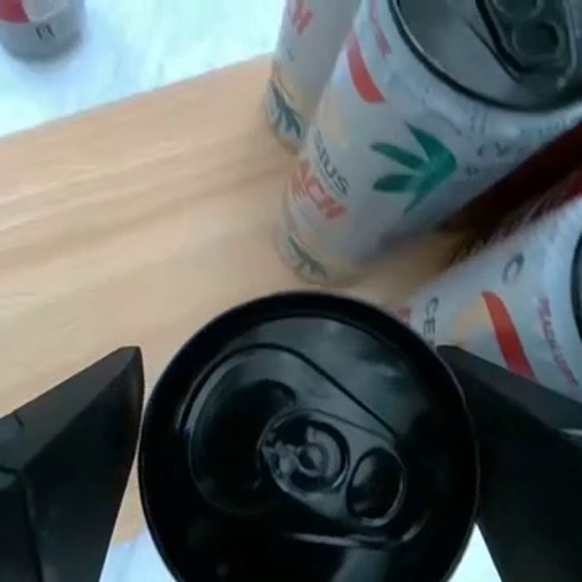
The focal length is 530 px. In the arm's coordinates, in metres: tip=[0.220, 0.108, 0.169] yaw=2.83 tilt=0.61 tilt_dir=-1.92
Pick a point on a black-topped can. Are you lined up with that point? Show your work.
Black-topped can: pixel (307, 437)
Spot straight below the gripper: (289, 381)
Offset right in the picture: about 0.001 m
Offset up in the picture: about -0.011 m
Picture right, in the arm's axes = (cos(yaw), sin(yaw)) = (cos(2.83), sin(2.83)) = (-0.952, 0.307)
Picture up, in the arm's axes = (-sin(yaw), cos(yaw)) = (-0.307, -0.952)
Move = offset right * picture right + offset up * picture up = 0.001 * (-0.952, 0.307) + (-0.011) * (-0.307, -0.952) = (0.002, 0.011) m
Goal = tip + move = (0.220, 0.108) + (0.002, 0.011) = (0.222, 0.119) m
Distance to move = sqrt(0.002^2 + 0.011^2) = 0.011 m
Lined up (within 0.02 m)? 0.011 < 0.02, so yes
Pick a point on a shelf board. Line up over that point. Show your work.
Shelf board: pixel (16, 227)
Spot straight below the gripper: (289, 381)
Offset right in the picture: about -0.111 m
Offset up in the picture: about 0.081 m
Picture right, in the arm's axes = (cos(yaw), sin(yaw)) = (cos(2.83), sin(2.83)) = (-0.952, 0.307)
Picture up, in the arm's axes = (-sin(yaw), cos(yaw)) = (-0.307, -0.952)
Move = offset right * picture right + offset up * picture up = -0.111 * (-0.952, 0.307) + 0.081 * (-0.307, -0.952) = (0.081, -0.111) m
Goal = tip + move = (0.220, 0.108) + (0.081, -0.111) = (0.301, -0.003) m
Distance to move = sqrt(0.081^2 + (-0.111)^2) = 0.137 m
Lined up before moving (within 0.02 m)? 0.137 >= 0.02, so no
